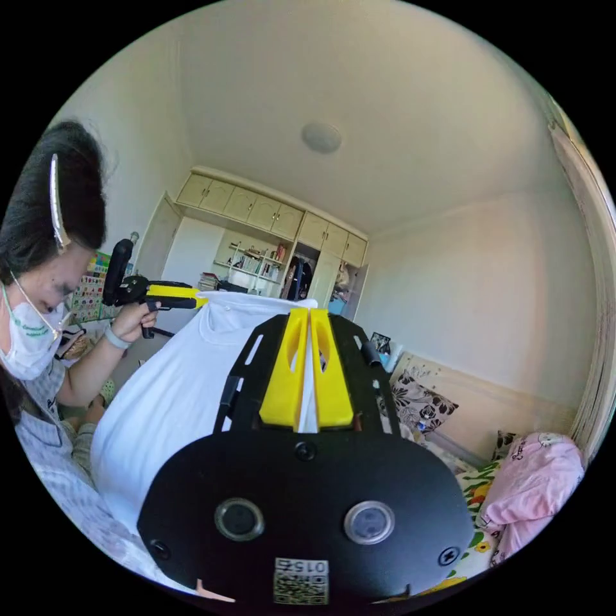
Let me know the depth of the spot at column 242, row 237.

300 cm

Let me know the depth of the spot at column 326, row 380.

7 cm

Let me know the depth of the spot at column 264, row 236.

291 cm

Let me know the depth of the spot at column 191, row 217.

252 cm

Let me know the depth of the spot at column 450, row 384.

122 cm

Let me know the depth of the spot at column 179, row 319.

256 cm

